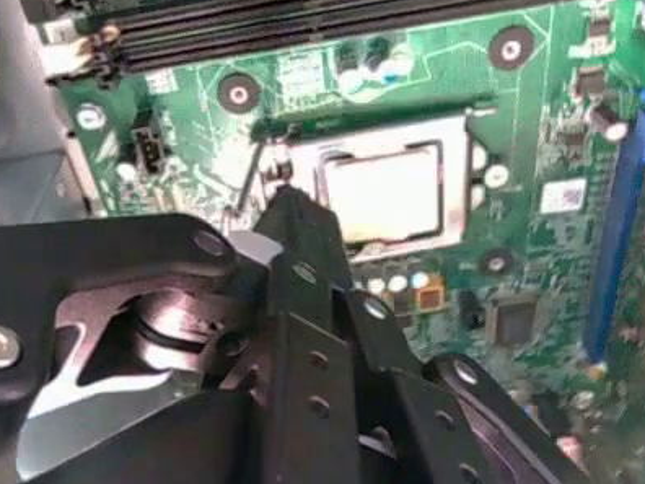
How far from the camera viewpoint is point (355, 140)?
189mm

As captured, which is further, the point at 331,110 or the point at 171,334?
the point at 331,110

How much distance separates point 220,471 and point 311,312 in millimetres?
42

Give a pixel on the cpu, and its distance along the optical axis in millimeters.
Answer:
(381,196), 200 millimeters

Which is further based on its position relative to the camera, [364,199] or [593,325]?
[593,325]

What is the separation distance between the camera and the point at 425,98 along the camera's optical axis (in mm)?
190

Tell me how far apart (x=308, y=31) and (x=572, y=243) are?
0.384ft

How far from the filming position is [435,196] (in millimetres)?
202

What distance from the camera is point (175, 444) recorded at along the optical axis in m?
0.08

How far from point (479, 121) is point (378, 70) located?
0.04 metres

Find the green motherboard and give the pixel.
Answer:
(544, 129)

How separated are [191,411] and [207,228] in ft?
0.14

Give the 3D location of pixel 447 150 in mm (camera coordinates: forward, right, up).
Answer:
(195, 36, 27)

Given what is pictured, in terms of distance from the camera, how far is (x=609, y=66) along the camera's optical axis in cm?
18.9

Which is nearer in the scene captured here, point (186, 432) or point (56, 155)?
point (186, 432)

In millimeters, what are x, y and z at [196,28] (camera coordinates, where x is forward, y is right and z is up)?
(166, -33, 55)

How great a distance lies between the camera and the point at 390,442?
9.7cm

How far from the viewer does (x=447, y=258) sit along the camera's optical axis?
8.85 inches

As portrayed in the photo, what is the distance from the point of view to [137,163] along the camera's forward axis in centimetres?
18.3
